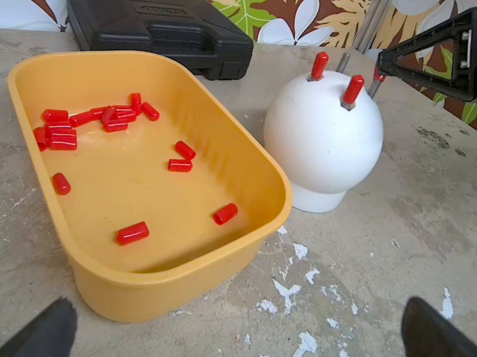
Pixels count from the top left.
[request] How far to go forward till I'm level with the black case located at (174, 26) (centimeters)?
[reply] Close to 41.2 centimeters.
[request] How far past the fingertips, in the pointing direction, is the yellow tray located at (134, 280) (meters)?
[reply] Around 0.055 meters forward.
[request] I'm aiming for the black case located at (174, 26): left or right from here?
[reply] left
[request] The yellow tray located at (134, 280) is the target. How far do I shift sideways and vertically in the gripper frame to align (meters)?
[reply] Move 0.054 meters left and 0.050 meters down.
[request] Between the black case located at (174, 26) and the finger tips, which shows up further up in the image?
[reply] In the image, the black case located at (174, 26) appears further up.
